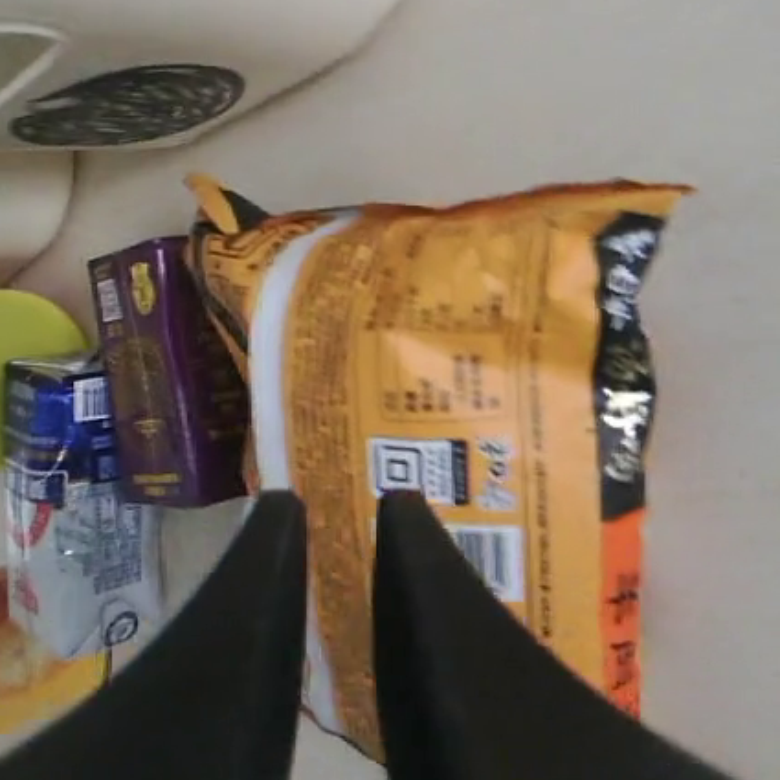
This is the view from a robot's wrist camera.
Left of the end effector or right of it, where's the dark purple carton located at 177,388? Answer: Left, I think.
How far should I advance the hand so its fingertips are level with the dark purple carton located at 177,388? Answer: Estimated 15.8cm.
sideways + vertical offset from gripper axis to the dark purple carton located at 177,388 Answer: You'd move 5.0cm left and 5.0cm down.
